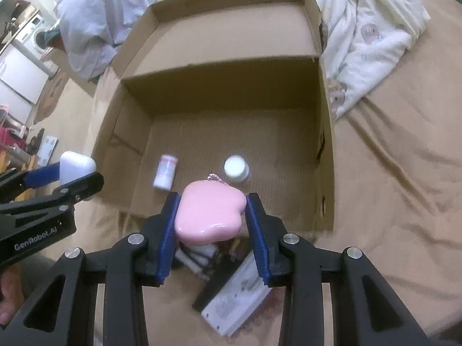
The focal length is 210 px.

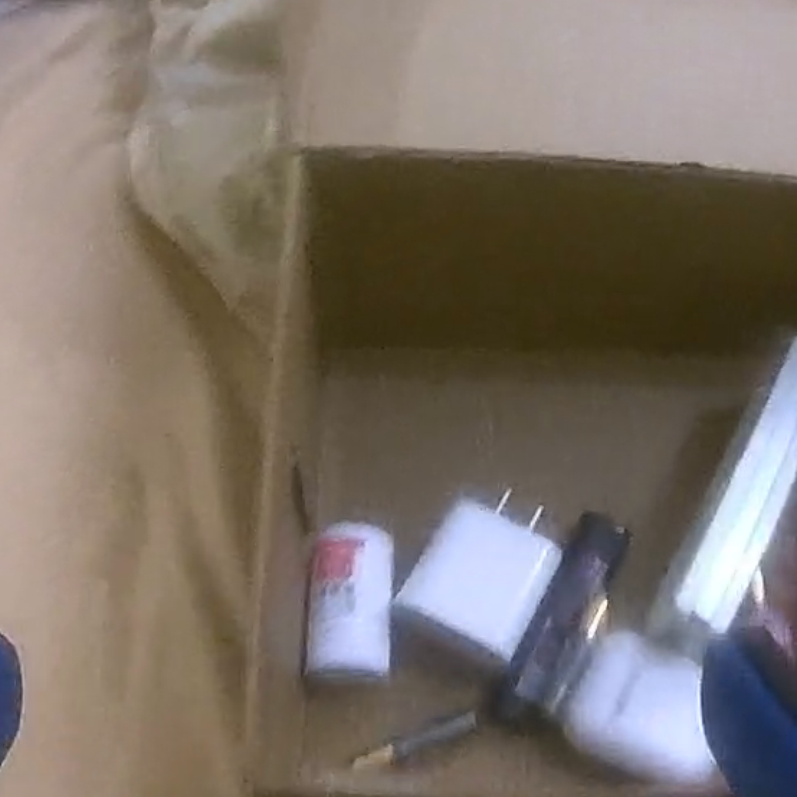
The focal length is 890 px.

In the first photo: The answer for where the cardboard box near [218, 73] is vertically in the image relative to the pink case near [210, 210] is up.
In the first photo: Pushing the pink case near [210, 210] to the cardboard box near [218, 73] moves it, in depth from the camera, farther
